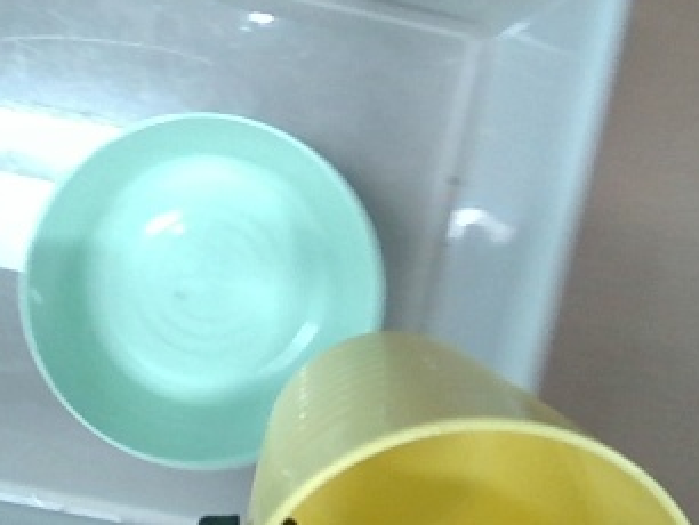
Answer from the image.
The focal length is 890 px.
Does the camera see the spot at column 103, row 195 at a greater distance than the spot at column 519, row 309? Write 1 for yes and 0 for no. -> 1
Could you estimate how far the spot at column 17, row 354 is from the camera? Use a full sentence. -> The z-distance from the camera to the spot at column 17, row 354 is 33.5 centimeters.
Which has the larger depth value, the spot at column 544, row 211 or the spot at column 435, row 108? Use a full sentence. -> Seen from the camera, of the spot at column 544, row 211 and the spot at column 435, row 108 the further one is the spot at column 435, row 108.
So how far is the spot at column 519, row 309 from the spot at column 295, row 12? Use a full sentence. -> The spot at column 519, row 309 and the spot at column 295, row 12 are 14.8 centimeters apart.
At what distance from the camera does the spot at column 263, row 23 appear? Use a full sentence. -> Looking through the camera, the spot at column 263, row 23 is about 33.3 centimeters away.
